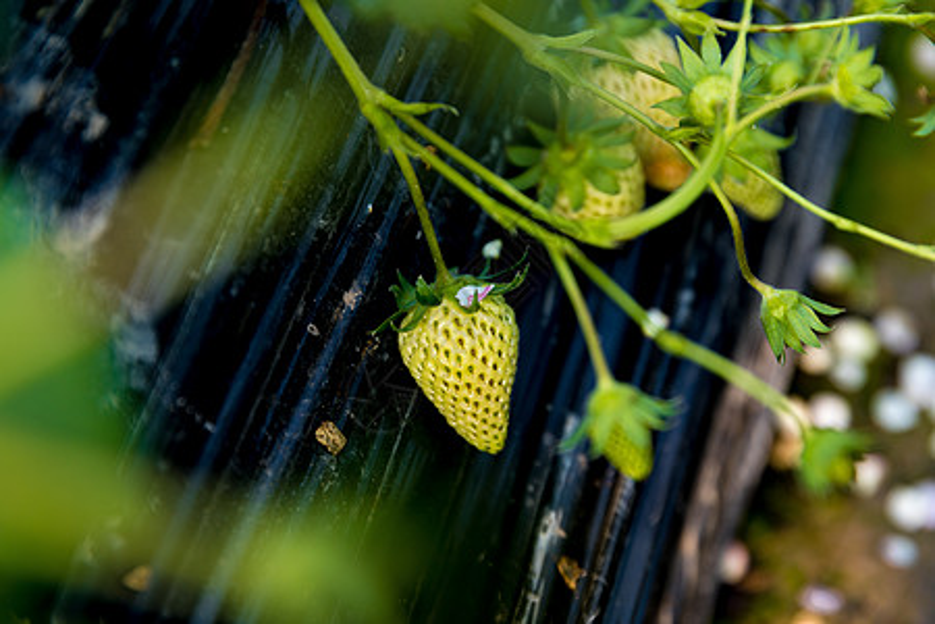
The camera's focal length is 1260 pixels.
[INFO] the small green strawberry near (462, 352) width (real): 2.4 centimeters
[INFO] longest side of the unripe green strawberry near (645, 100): 3.9 centimeters
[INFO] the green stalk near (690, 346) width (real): 0.3 centimeters
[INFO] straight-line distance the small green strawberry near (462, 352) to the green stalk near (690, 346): 5.3 centimeters
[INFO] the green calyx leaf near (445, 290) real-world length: 3.5 centimeters
